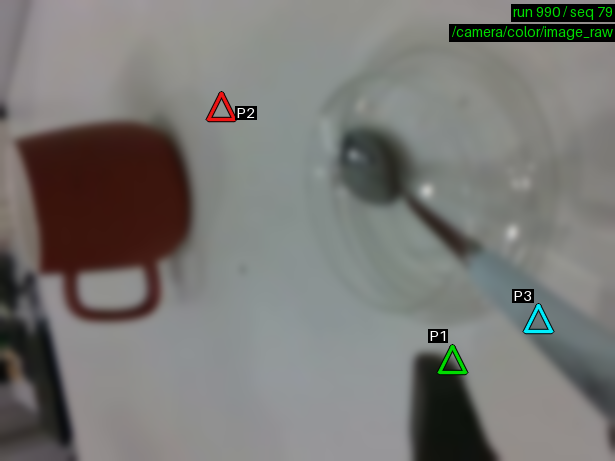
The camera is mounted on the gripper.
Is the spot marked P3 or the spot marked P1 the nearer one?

the spot marked P3

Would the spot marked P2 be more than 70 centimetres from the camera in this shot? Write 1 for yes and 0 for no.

0

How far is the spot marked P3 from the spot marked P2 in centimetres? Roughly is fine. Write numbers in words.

twenty-two centimetres

